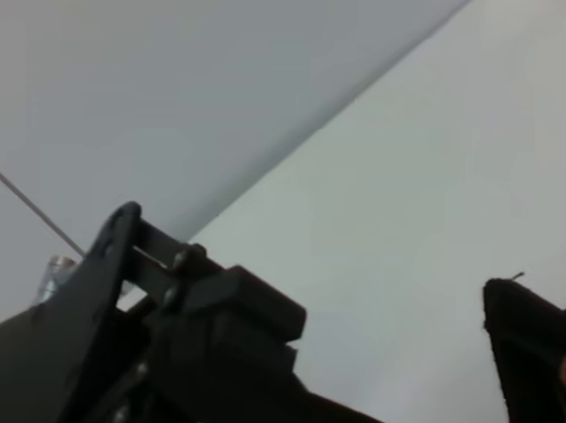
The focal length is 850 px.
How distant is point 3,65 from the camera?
0.60 metres

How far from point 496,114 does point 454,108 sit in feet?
0.13

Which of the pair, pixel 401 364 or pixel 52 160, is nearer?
pixel 401 364

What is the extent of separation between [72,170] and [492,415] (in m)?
0.37

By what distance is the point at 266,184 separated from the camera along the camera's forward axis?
26.58 inches

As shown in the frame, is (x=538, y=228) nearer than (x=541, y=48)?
Yes

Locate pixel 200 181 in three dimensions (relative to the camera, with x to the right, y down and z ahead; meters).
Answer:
(-0.067, -0.024, 0.696)

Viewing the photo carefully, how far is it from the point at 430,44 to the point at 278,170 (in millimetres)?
162

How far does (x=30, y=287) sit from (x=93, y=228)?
0.07m

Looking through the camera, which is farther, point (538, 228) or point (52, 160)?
point (52, 160)

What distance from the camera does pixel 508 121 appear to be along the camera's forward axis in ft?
1.88

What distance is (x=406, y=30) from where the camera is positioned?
0.71 meters

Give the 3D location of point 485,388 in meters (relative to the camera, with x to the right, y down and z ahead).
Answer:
(0.103, 0.090, 0.438)

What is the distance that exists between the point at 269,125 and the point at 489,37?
0.19 m

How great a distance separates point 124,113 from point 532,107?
297 millimetres

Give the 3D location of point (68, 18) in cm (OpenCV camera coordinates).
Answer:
(-15.2, -13.6, 60.2)

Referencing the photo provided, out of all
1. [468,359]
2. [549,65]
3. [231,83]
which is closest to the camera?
[468,359]

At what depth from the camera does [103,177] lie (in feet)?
2.17

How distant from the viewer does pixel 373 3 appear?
68.7 centimetres

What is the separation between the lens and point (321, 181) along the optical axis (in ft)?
2.10

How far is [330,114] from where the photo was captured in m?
0.71

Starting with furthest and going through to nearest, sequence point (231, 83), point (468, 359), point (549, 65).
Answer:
1. point (231, 83)
2. point (549, 65)
3. point (468, 359)

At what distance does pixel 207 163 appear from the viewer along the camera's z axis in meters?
0.69
